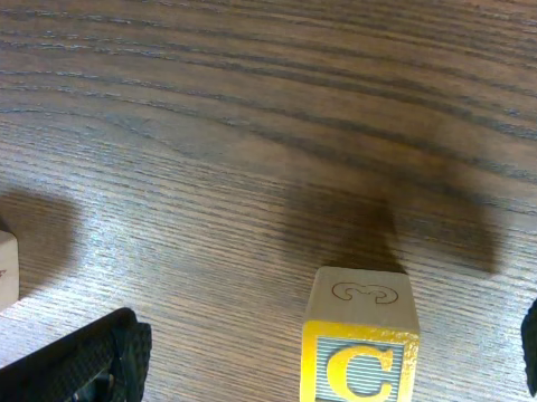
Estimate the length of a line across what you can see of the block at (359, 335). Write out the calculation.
True span ≈ 2.9 cm
Edges: (302, 333), (418, 338)
Span in pixels = √((418 − 302)² + (338 − 333)²) = 116 px
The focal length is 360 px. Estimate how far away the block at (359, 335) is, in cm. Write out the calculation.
Distance from the camera = focal length × true span ÷ span in pixels = 360 × 2.9 ÷ 116 = 9.0 cm
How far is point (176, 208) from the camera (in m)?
0.121
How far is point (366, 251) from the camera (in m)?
0.116
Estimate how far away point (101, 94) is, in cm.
11.3
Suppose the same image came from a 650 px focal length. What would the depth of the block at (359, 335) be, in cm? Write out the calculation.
Distance from the camera = focal length × true span ÷ span in pixels = 650 × 2.9 ÷ 116 = 16.2 cm
